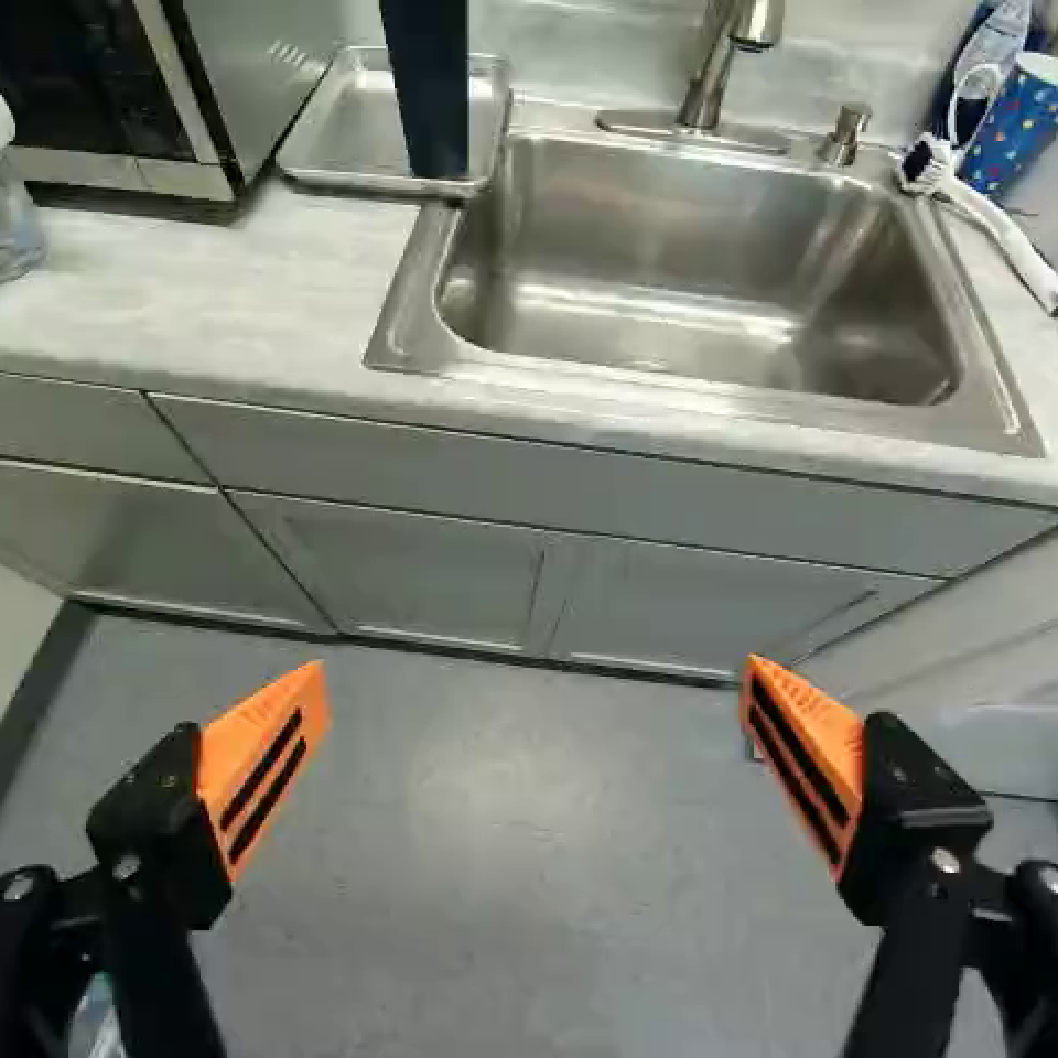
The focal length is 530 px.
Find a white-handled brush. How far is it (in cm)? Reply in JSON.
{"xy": [929, 166], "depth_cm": 62.2}
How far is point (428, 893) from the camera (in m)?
0.98
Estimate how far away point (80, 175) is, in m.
0.50
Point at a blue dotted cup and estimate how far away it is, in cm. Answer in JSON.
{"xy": [1041, 93], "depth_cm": 54.4}
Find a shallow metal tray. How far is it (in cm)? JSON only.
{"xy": [344, 144], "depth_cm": 60.5}
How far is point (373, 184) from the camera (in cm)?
57.0
